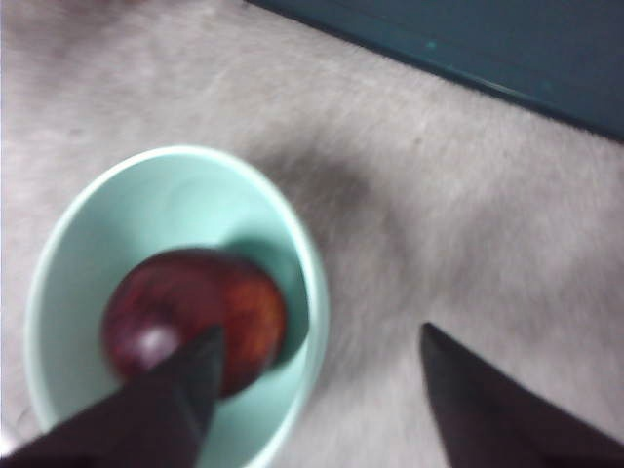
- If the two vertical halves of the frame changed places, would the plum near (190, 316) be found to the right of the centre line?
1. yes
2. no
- 1
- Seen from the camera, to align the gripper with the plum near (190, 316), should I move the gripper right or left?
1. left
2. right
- 1
